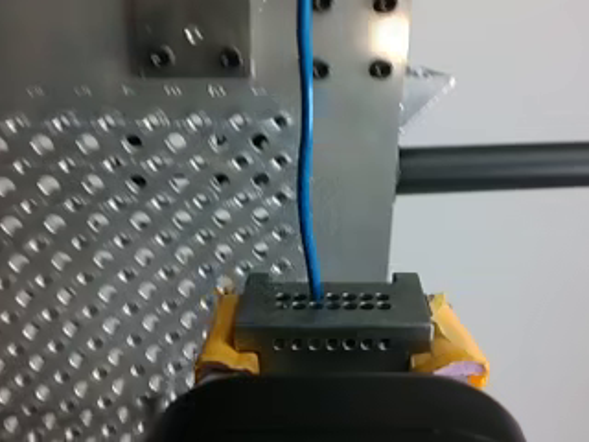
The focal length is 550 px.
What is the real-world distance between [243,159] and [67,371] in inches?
6.02

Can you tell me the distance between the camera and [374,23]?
261 millimetres

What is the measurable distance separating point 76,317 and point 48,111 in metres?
0.11

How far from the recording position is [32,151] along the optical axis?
0.27 metres

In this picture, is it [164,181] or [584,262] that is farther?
[584,262]

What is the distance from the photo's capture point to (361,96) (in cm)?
27.3

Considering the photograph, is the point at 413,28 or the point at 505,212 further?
the point at 505,212

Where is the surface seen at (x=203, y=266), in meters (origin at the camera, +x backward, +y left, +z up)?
(-0.298, 0.049, -0.024)

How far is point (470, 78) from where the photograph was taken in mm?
321

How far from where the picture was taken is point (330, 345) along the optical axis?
0.376 feet

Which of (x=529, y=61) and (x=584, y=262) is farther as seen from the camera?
(x=584, y=262)

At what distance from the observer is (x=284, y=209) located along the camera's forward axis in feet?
0.95

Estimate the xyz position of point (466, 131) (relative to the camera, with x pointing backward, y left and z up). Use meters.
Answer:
(-0.331, -0.104, 0.054)

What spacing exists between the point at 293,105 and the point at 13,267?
0.16m

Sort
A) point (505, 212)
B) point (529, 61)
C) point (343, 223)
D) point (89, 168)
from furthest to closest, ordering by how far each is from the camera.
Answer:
point (505, 212) → point (529, 61) → point (343, 223) → point (89, 168)

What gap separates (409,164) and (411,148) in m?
0.01

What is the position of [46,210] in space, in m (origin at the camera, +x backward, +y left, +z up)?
(-0.276, 0.120, 0.005)

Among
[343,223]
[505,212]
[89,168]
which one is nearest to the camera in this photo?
[89,168]

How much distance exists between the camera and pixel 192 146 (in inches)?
10.75

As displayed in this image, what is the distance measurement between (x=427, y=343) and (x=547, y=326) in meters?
0.31

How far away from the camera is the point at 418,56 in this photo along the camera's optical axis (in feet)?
1.03

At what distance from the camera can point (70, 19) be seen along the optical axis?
0.812 ft

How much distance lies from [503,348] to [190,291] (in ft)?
0.75
